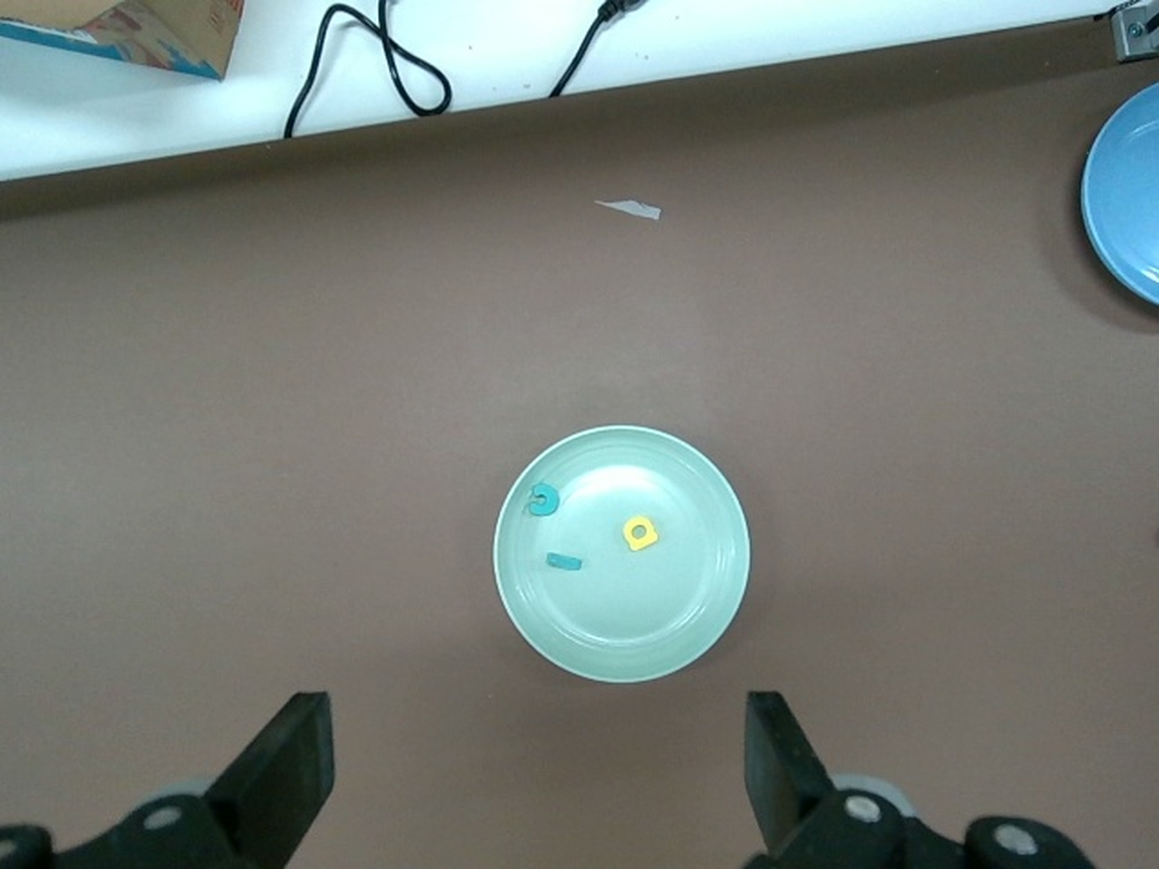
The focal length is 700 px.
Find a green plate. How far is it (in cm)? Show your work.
Location: (618, 616)
Edge pixels: (622, 426), (622, 681)
Apparent size = 681 − 426 = 255 px
Physical size ≈ 19.7 cm
Depth = focal length × physical size ÷ apparent size = 700 × 19.7 ÷ 255 = 54.1 cm
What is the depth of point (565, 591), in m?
0.561
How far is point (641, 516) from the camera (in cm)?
56.2
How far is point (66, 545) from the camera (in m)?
0.588
